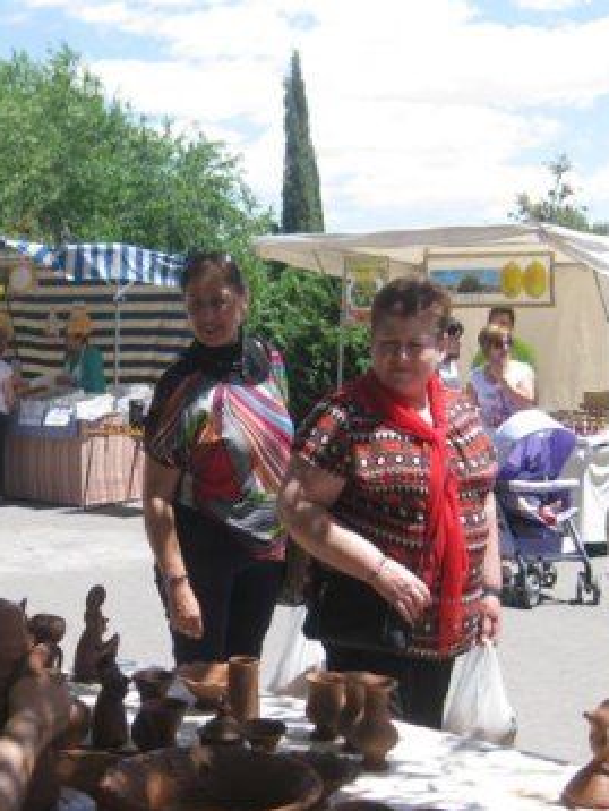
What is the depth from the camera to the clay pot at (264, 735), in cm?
254.7
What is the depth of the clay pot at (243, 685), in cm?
284.8
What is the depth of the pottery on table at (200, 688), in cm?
299.8
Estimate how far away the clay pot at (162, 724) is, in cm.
256.8
